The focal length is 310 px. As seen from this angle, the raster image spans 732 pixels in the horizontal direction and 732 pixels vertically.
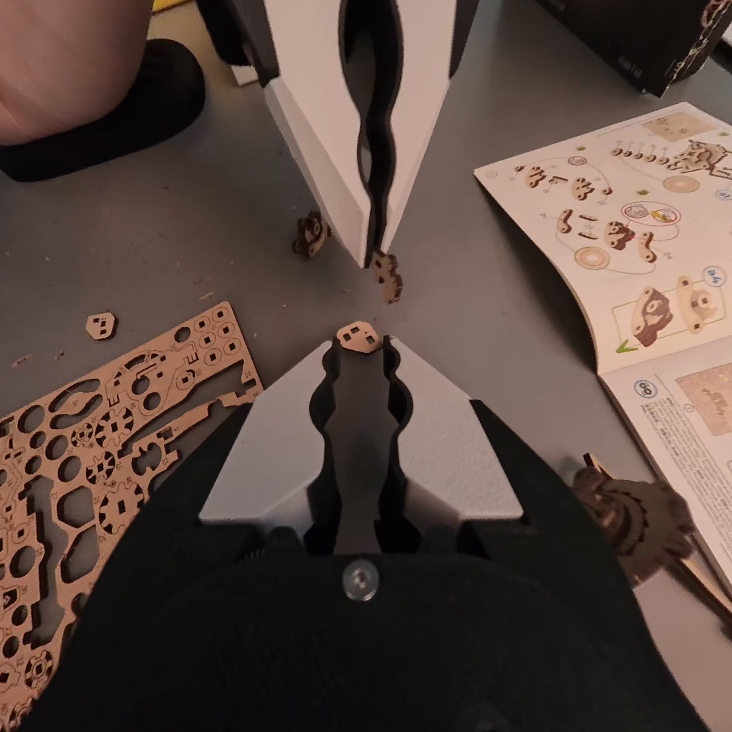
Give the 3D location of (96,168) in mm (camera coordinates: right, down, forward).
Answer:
(-224, -164, 255)

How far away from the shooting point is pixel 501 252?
6.97 inches

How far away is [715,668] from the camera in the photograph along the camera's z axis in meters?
0.106

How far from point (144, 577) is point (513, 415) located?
0.466 feet

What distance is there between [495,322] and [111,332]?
0.745ft

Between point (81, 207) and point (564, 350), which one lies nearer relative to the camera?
point (564, 350)

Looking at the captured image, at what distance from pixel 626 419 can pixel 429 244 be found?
134 mm

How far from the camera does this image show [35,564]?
0.144 meters

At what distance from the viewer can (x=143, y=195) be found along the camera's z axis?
0.770 ft

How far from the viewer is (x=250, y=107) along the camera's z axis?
0.257 meters

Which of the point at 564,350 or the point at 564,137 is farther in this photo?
the point at 564,137

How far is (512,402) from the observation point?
0.147 metres

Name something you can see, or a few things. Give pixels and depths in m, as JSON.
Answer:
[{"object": "loose pale plate", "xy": [101, 326], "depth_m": 0.191}, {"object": "built gear assembly", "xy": [618, 511], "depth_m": 0.093}, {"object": "punched-out sheet", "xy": [99, 435], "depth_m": 0.164}, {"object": "grey table", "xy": [237, 237], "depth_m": 0.207}, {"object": "open booklet", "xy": [633, 257], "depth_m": 0.147}]

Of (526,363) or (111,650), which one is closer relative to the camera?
(111,650)

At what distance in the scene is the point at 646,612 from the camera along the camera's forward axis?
0.114 m

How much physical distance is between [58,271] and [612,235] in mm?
347

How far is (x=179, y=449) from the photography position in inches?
6.29

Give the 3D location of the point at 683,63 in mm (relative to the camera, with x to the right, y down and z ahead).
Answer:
(187, -178, 181)
